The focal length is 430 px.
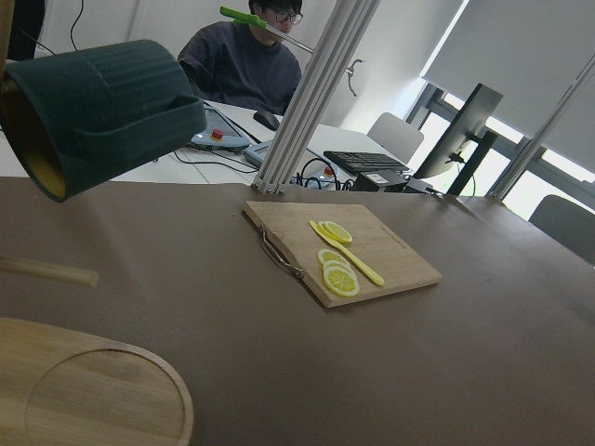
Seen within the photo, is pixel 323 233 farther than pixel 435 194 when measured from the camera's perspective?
No

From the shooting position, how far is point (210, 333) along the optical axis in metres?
0.473

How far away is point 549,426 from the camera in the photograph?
598 mm

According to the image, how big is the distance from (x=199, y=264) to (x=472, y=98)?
963 mm

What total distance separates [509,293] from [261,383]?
27.89 inches

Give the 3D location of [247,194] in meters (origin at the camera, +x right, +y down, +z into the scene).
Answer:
(-0.091, -0.056, 0.784)

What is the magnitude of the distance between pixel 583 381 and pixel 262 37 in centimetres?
161.7

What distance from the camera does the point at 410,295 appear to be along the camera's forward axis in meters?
0.740

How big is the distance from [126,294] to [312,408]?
23.1 centimetres

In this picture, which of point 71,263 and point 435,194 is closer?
point 71,263

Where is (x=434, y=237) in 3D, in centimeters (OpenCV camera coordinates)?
(32.5, 2.8, 103.1)

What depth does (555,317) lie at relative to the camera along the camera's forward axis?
0.946m

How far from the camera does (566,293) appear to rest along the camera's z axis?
1.116 metres

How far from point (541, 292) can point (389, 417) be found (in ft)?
2.428

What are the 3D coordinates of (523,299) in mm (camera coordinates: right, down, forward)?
(497, 163, 950)

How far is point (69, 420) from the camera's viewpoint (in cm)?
32.6

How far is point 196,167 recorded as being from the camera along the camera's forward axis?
3.365 feet

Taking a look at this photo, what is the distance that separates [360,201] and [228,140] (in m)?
0.406

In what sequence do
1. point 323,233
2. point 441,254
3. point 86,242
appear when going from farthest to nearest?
point 441,254 > point 323,233 > point 86,242

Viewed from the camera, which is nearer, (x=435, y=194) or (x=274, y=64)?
(x=435, y=194)

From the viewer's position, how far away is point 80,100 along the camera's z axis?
235 millimetres

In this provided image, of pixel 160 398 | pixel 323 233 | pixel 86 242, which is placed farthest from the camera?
pixel 323 233

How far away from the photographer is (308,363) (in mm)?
499
